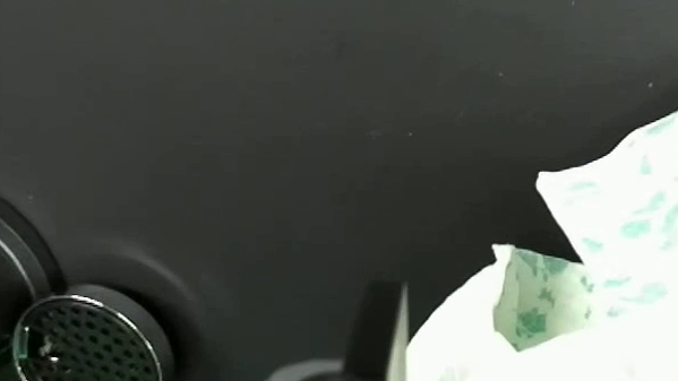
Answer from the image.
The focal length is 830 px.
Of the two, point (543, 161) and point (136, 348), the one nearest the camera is point (543, 161).
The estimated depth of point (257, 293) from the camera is 486mm.
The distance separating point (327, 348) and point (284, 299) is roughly 39mm.
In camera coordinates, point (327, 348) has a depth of 486mm.
